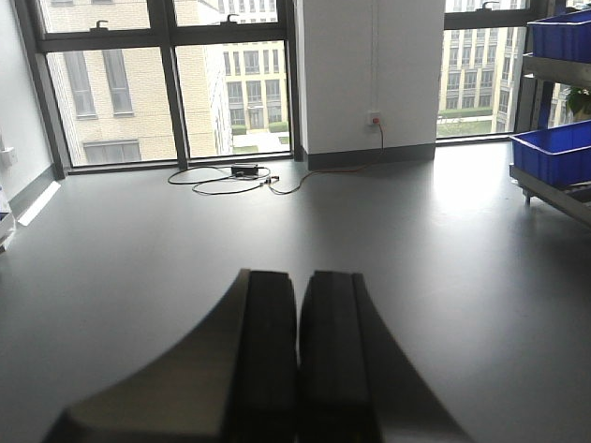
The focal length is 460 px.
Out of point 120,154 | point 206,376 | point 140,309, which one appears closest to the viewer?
point 206,376

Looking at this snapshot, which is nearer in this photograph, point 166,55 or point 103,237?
point 103,237

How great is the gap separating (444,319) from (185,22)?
249.1cm

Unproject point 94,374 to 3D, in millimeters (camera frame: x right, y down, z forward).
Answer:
(-608, 460, 1419)

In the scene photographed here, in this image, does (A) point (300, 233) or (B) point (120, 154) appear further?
(B) point (120, 154)

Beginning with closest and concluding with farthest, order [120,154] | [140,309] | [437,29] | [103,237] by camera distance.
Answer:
[140,309], [103,237], [437,29], [120,154]

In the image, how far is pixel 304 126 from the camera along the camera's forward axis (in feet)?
9.983

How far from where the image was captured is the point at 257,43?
3.090 metres

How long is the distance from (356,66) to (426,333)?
6.216 ft

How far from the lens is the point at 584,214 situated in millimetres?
1892

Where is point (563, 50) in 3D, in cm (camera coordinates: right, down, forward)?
(109.6, -70.4, 191.0)

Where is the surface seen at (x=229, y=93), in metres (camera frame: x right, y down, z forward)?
(-0.460, -0.899, 3.203)

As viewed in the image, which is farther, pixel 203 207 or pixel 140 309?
pixel 203 207

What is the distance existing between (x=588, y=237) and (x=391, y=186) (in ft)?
3.306

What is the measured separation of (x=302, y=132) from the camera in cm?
309.7

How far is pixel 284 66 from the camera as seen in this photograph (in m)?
3.172

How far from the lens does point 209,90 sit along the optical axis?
3.182 m

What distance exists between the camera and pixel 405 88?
296.5 cm

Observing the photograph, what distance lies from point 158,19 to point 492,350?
2726mm

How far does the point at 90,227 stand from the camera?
7.946ft

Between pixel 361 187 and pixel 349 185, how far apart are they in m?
0.076

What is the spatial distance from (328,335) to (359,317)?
1.0 centimetres

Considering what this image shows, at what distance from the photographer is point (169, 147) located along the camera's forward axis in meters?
3.313
